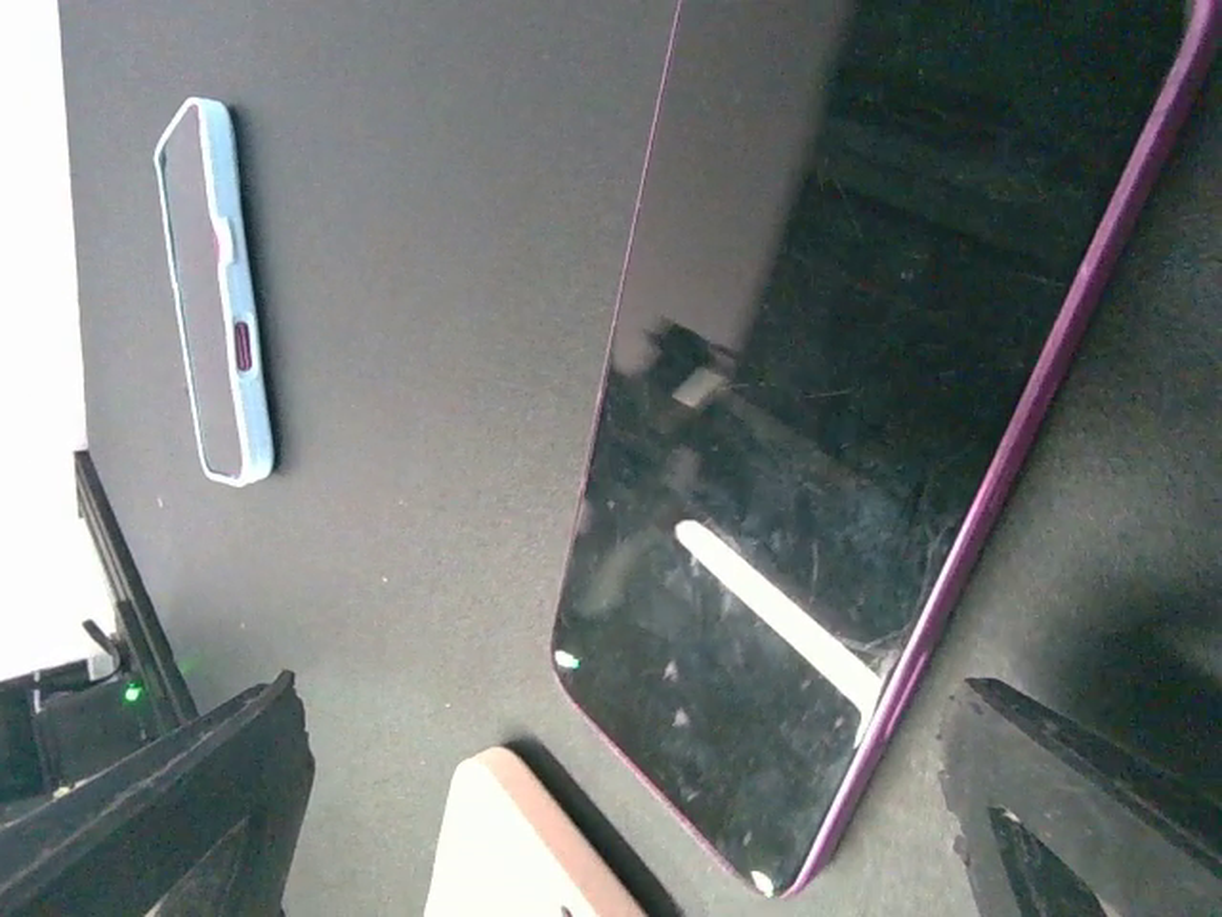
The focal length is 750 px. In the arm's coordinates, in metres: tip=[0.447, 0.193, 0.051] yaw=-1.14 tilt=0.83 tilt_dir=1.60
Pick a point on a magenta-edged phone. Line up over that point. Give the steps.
Magenta-edged phone: at (860, 421)
Spot straight below the gripper: (786, 640)
Offset right in the picture ≈ 0.011 m
Offset up in the picture ≈ 0.037 m
Picture right, in the arm's axes = (cos(yaw), sin(yaw)) = (cos(-1.14), sin(-1.14)) = (0.418, -0.909)
Picture up, in the arm's axes = (-sin(yaw), cos(yaw)) = (0.909, 0.418)
Move = offset right × picture right + offset up × picture up = 0.011 × (0.418, -0.909) + 0.037 × (0.909, 0.418) = (0.038, 0.005) m
Goal = tip + move = (0.447, 0.193) + (0.038, 0.005) = (0.485, 0.198) m
Length of the move = √(0.038² + 0.005²) = 0.038 m
Lined up already (within 0.02 m)? 0.038 ≥ 0.02, so no
